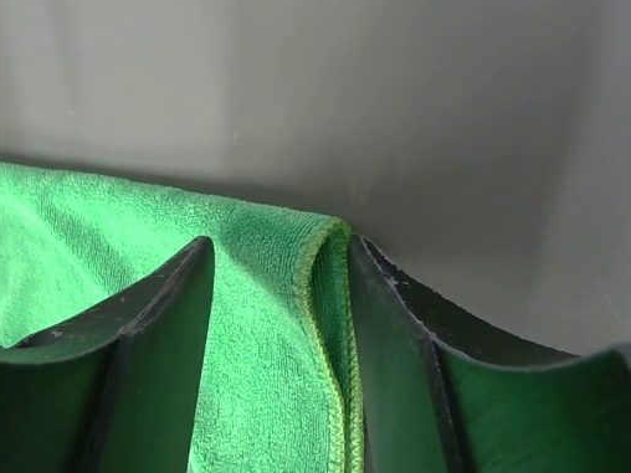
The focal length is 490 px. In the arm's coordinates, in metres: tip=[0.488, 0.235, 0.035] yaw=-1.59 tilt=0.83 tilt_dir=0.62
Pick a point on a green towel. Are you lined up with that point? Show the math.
Green towel: pixel (29, 243)
Going straight down, the gripper lands at: (282, 244)
Error right in the image ≈ -0.167 m
Error up in the image ≈ -0.041 m
Image right, in the arm's axes = (cos(yaw), sin(yaw)) = (cos(-1.59), sin(-1.59)) = (-0.019, -1.000)
Image up, in the arm's axes = (-sin(yaw), cos(yaw)) = (1.000, -0.019)
Move = error right * image right + error up * image up = -0.167 * (-0.019, -1.000) + (-0.041) * (1.000, -0.019) = (-0.038, 0.168) m
Goal = tip + move = (0.488, 0.235) + (-0.038, 0.168) = (0.450, 0.403) m
Length of the move = sqrt((-0.038)^2 + 0.168^2) = 0.172 m
Lined up (within 0.02 m)? 0.172 >= 0.02, so no
